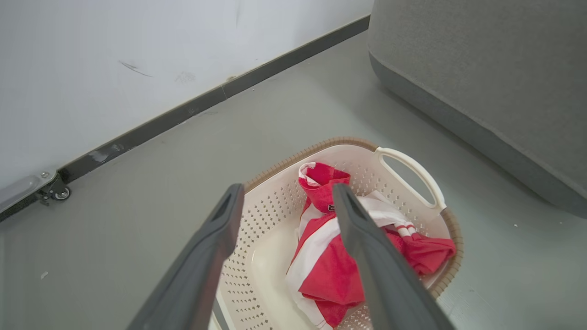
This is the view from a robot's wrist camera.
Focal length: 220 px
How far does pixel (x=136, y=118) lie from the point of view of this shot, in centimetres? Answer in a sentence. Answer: The range from the camera to pixel (x=136, y=118) is 56.3 centimetres.
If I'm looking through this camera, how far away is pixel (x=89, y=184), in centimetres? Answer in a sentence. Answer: The range from the camera to pixel (x=89, y=184) is 55.5 centimetres.
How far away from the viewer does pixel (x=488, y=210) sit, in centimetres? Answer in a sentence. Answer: Pixel (x=488, y=210) is at a depth of 43.4 centimetres.
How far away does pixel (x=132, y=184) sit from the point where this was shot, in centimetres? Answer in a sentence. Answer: Pixel (x=132, y=184) sits 54.2 centimetres from the camera.
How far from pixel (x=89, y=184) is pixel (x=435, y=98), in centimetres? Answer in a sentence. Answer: distance from pixel (x=435, y=98) to pixel (x=89, y=184) is roughly 84.3 centimetres
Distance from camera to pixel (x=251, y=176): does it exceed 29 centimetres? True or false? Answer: true
